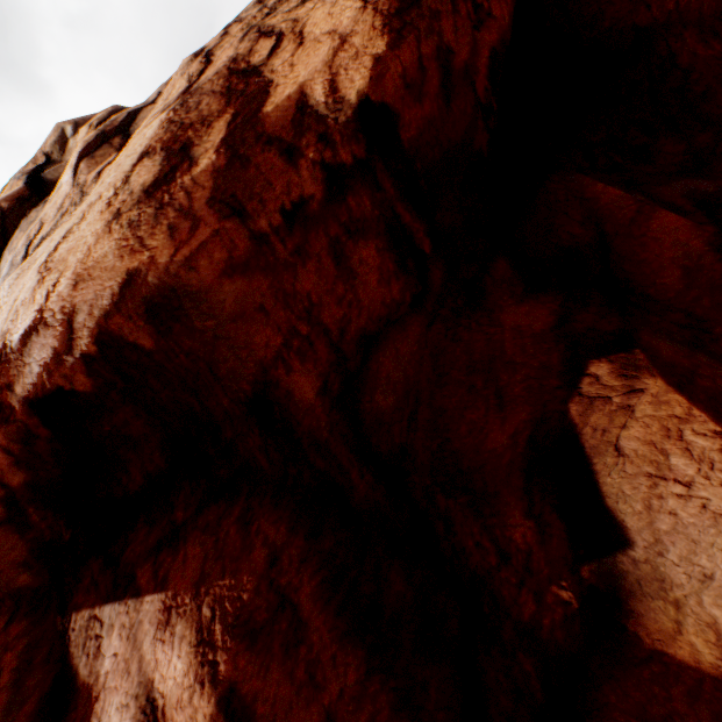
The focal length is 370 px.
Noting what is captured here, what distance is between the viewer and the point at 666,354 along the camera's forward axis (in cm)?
243

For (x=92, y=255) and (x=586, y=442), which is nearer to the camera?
(x=586, y=442)

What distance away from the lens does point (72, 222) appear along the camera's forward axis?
12.7 ft

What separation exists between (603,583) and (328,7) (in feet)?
18.3

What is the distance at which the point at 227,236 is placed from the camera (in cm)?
306

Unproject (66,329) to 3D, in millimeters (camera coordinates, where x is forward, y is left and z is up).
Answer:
(3091, 2417, 258)

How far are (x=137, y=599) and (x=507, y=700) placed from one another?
2.70m

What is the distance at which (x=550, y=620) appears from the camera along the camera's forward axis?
2.37 m

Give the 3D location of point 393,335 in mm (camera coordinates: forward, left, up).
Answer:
(3403, -300, 234)

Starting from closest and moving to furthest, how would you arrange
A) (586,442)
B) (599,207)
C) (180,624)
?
(586,442) → (180,624) → (599,207)

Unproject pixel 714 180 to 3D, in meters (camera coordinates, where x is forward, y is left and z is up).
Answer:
(3.69, -3.54, 1.80)

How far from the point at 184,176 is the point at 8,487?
301 cm

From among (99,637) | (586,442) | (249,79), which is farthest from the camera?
(249,79)

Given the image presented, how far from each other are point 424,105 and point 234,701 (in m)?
4.66

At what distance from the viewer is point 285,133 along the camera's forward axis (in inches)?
129

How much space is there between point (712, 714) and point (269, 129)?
4.99m

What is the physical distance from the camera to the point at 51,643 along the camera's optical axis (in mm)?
2925

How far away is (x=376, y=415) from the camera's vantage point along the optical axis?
3.15m

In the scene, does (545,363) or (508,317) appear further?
(508,317)

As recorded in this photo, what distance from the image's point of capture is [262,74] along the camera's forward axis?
3864 mm

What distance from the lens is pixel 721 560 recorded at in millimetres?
2094

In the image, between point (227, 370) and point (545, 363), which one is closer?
point (545, 363)

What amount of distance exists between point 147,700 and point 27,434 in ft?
7.28
